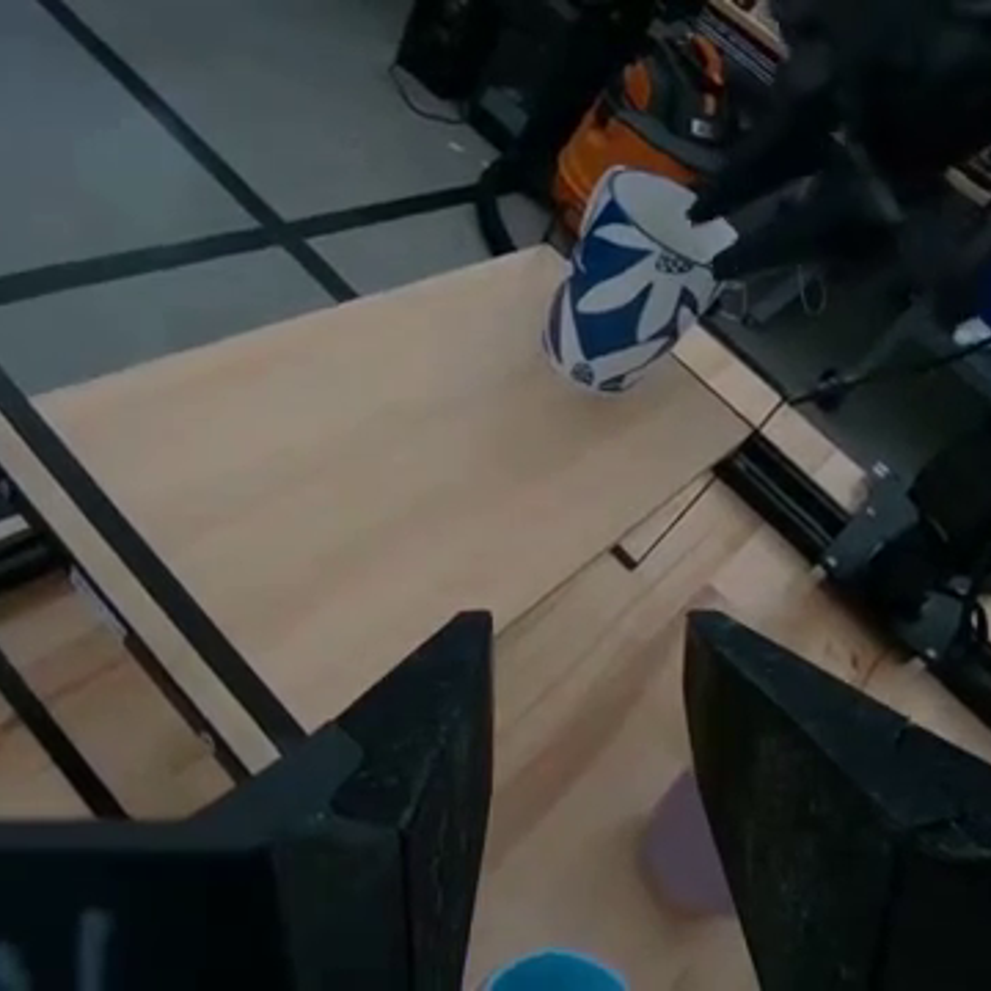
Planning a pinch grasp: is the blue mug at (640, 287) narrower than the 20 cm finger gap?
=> Yes
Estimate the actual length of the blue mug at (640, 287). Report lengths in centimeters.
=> 12.6 cm
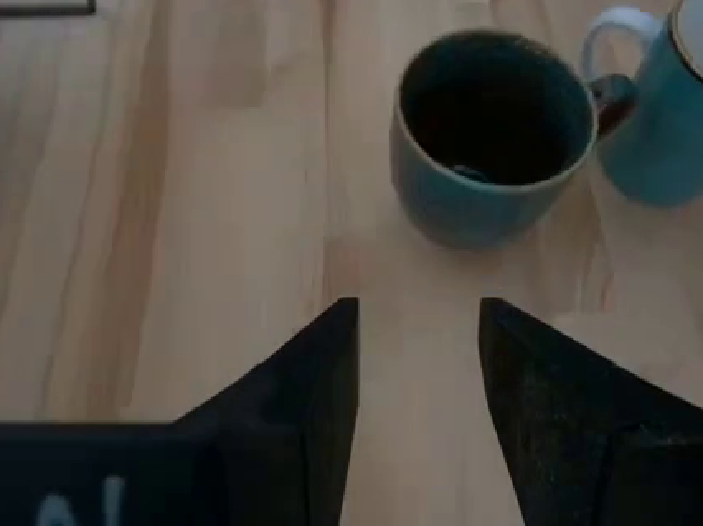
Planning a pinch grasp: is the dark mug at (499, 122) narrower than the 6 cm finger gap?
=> No
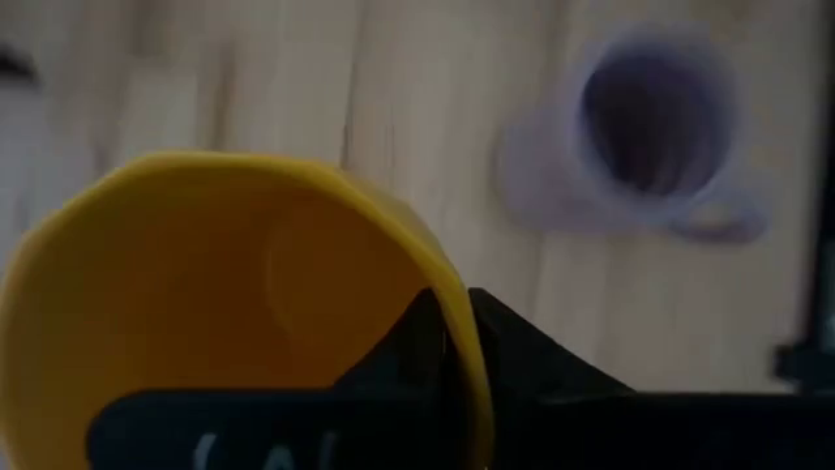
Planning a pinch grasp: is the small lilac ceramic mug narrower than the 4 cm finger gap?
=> No
